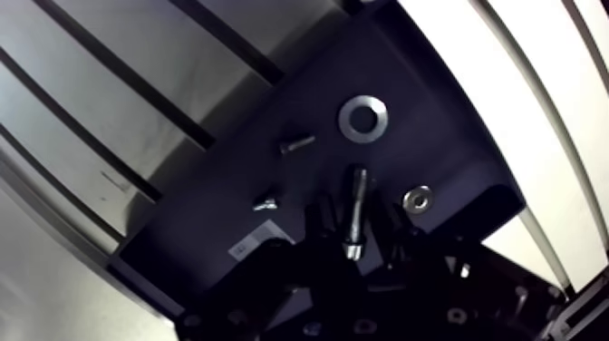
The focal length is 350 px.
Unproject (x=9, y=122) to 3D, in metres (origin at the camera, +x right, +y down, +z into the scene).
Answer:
(-0.194, -0.035, 0.180)

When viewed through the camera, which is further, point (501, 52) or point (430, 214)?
point (430, 214)

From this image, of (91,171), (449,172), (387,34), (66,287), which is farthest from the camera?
(66,287)

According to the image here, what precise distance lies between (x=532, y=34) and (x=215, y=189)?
0.19 m

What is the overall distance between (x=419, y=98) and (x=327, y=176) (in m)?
0.06

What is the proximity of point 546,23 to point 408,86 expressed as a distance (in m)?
0.09

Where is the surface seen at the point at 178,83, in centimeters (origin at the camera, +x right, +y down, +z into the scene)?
(-5.7, -4.5, 16.5)

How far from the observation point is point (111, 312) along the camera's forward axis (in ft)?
0.78

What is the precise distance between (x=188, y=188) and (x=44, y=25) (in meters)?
0.13

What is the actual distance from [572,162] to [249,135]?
0.20m

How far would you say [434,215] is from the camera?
0.18m

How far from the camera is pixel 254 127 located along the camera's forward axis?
16.7 cm

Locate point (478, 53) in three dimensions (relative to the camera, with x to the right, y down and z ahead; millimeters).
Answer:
(94, -60, 148)

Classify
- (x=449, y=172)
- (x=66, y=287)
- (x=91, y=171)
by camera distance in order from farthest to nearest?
1. (x=66, y=287)
2. (x=91, y=171)
3. (x=449, y=172)

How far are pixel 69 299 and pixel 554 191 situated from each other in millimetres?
376

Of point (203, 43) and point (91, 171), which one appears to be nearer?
point (203, 43)

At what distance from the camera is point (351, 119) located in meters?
0.16

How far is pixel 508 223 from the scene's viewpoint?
19.0 cm

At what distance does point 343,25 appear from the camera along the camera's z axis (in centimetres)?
14.9

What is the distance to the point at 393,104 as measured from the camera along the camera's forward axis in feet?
0.52

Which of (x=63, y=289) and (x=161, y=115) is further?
(x=63, y=289)

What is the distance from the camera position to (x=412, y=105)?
158 mm

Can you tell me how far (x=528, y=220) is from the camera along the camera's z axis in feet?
0.64
